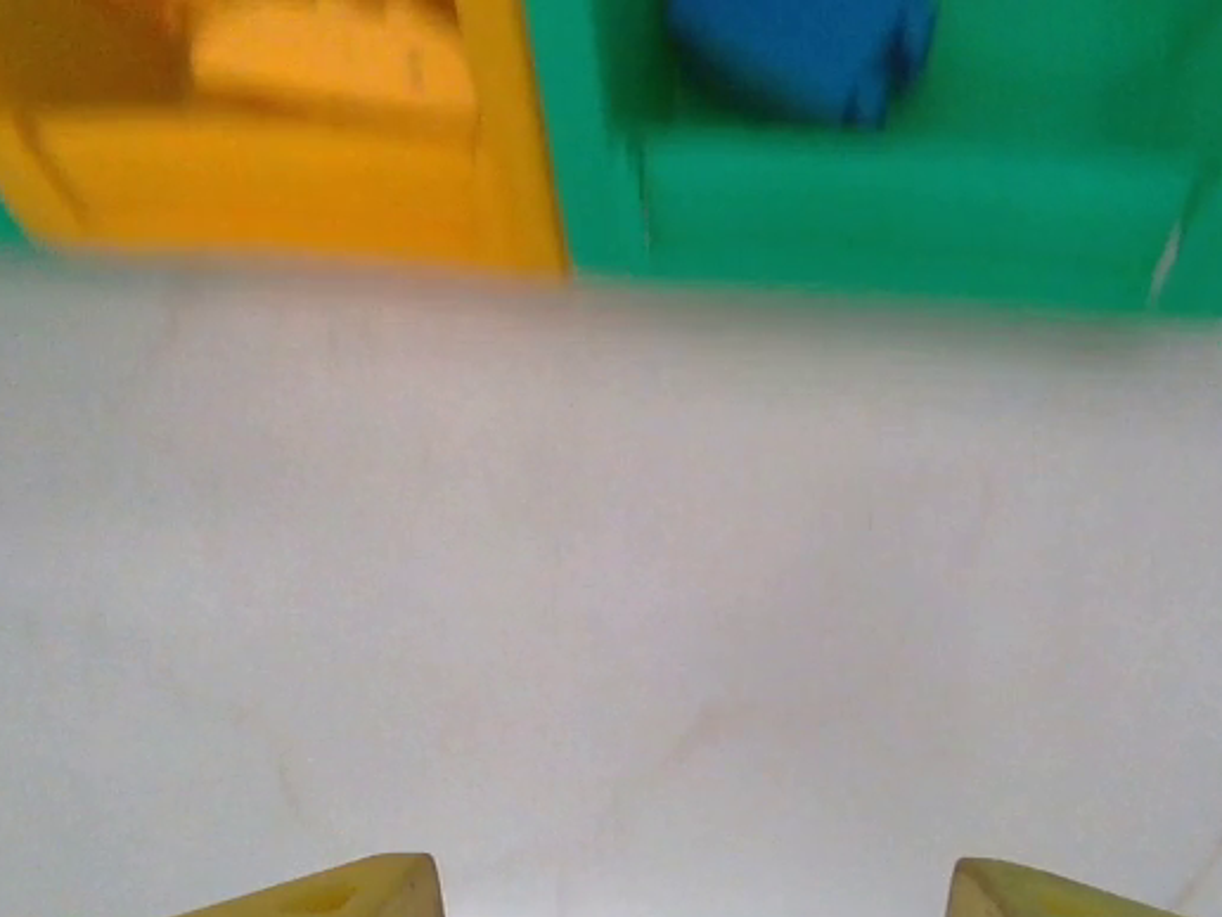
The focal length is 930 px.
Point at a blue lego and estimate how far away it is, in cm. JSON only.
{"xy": [815, 60], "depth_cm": 16.4}
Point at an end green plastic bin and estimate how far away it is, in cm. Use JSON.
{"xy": [1178, 183], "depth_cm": 14.6}
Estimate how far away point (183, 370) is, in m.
0.23
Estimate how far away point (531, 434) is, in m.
0.21
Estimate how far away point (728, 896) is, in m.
0.21
